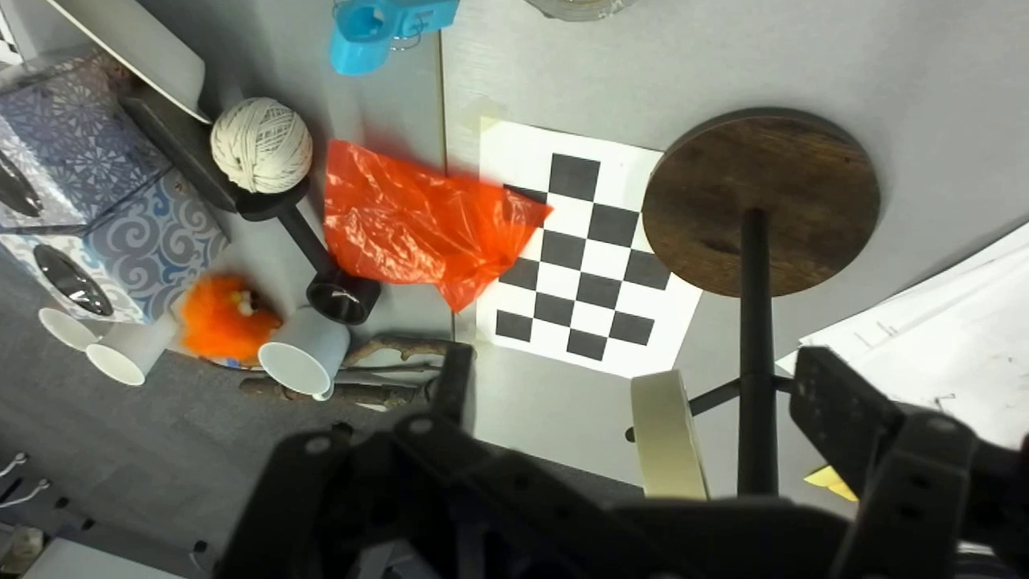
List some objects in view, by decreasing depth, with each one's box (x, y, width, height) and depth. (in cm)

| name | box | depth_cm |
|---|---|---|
| white cup | [38, 308, 62, 43] | 82.1 |
| white cup | [85, 314, 93, 72] | 76.6 |
| brown wooden stick | [239, 378, 188, 30] | 74.2 |
| orange fluffy toy | [182, 275, 99, 87] | 69.2 |
| brown wooden stick | [342, 335, 112, 32] | 67.0 |
| white cup | [258, 306, 93, 95] | 66.2 |
| black candle holder | [236, 178, 145, 148] | 63.4 |
| white paper sheet | [476, 119, 226, 259] | 57.3 |
| blue patterned box | [0, 169, 228, 154] | 56.6 |
| orange plastic bag | [324, 141, 227, 171] | 55.4 |
| blue patterned box | [0, 49, 170, 180] | 50.0 |
| white paper sheet | [801, 227, 228, 221] | 49.3 |
| ball of white string | [211, 97, 102, 96] | 48.6 |
| round wooden stand | [642, 109, 237, 386] | 44.9 |

